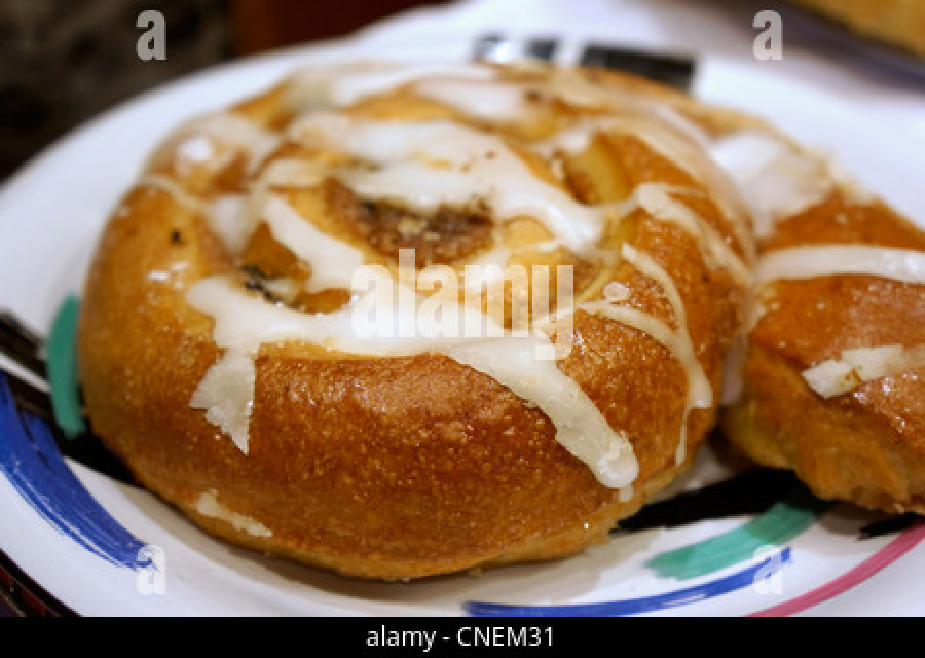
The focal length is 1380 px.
Depth of the glazed pastry at 418,311 from the viewer in cm? Just the number.
21.0

Please report the distance between the lens and the point at 161,233. Use cm. Just the number.
23.3

Which is nearer to us in this shot, the point at 525,105 or the point at 467,340?
point at 467,340

the depth at the point at 597,455 in cm? Just the number.
20.3

